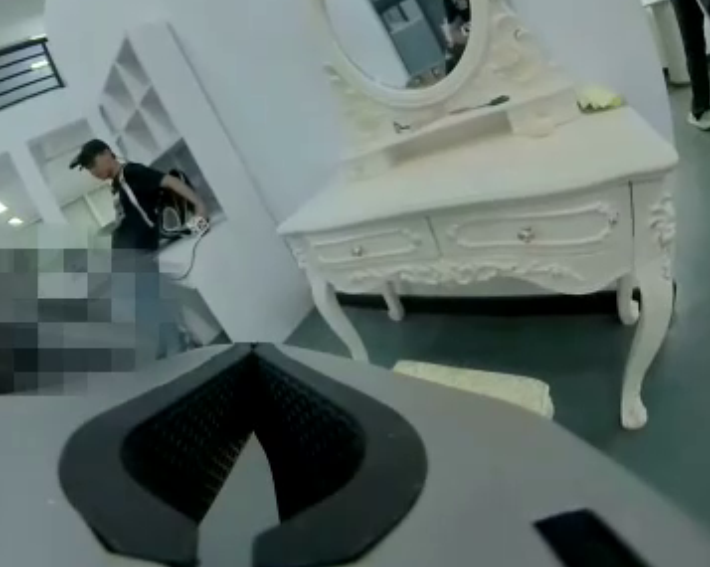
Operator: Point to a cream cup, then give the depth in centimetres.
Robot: I can't find the cream cup in this picture.
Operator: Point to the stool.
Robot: (478, 384)
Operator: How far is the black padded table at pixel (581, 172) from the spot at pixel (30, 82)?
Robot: No black padded table in view, so I can't say.
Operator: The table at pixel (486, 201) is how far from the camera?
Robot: 56.8 centimeters.
